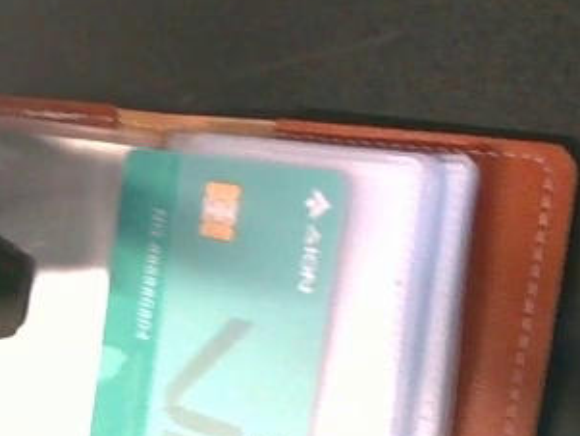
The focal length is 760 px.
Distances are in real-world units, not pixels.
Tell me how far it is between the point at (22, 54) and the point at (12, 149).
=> 1.2 in.
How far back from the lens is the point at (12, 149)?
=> 7.3 in.
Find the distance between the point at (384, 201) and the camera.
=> 5.3 in.
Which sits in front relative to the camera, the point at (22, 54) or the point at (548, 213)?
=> The point at (548, 213).
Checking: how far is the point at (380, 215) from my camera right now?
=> 5.3 in.
